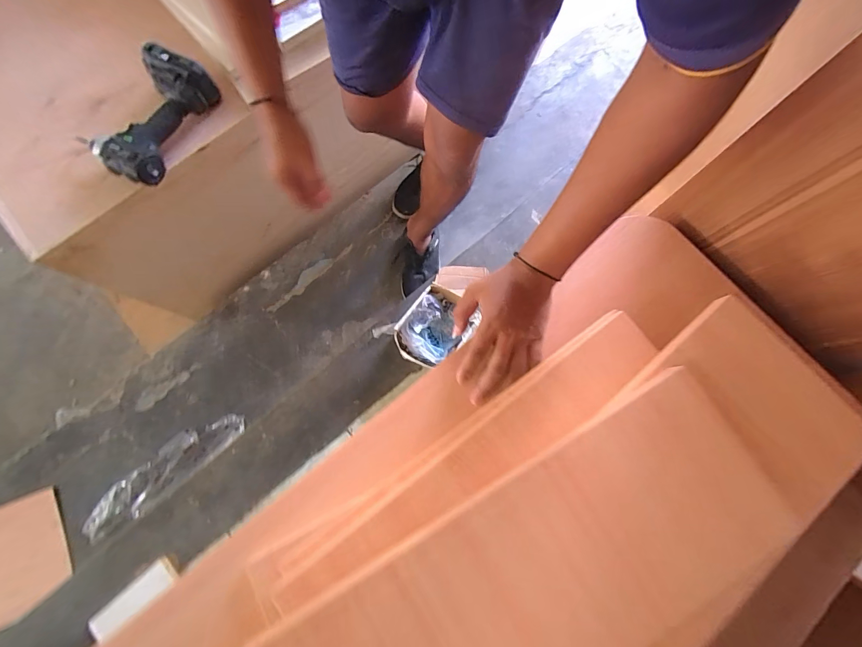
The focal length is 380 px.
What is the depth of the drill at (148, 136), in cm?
68.4
